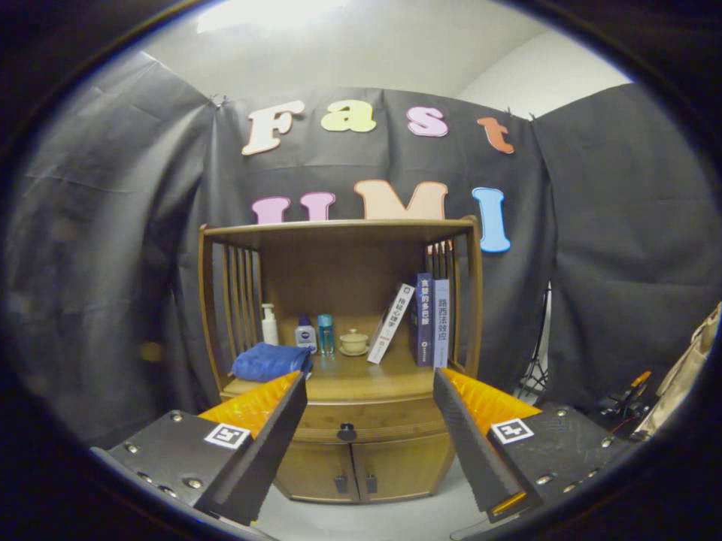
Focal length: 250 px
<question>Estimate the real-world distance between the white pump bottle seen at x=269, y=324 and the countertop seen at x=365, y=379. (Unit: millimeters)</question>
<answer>327 mm</answer>
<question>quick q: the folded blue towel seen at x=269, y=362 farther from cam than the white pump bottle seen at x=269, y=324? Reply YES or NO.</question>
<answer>NO</answer>
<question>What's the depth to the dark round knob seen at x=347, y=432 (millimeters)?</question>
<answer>390 mm</answer>
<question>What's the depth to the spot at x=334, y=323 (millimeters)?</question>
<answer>765 mm</answer>
